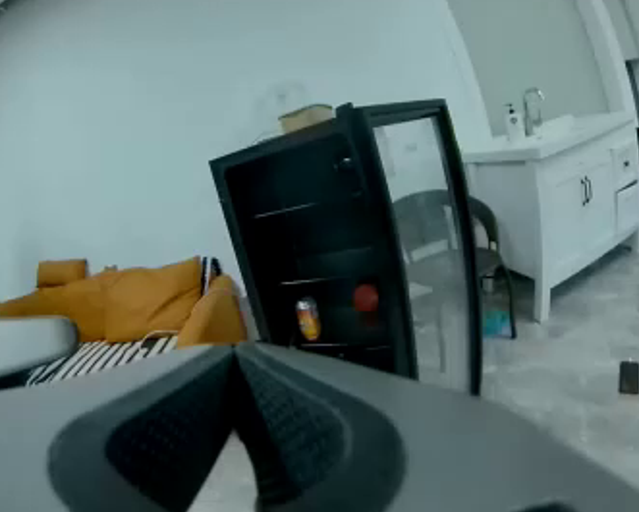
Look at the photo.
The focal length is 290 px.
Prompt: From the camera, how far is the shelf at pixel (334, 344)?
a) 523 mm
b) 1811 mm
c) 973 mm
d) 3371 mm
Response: c) 973 mm

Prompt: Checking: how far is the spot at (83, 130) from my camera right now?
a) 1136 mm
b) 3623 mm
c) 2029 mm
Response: a) 1136 mm

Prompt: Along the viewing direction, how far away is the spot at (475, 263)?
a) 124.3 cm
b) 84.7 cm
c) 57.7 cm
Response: b) 84.7 cm

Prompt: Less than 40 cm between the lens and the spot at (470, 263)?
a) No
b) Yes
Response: a) No

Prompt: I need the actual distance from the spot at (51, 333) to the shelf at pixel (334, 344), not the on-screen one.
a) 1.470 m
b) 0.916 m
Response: b) 0.916 m

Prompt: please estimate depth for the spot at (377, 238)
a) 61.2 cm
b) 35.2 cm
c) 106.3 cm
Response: a) 61.2 cm

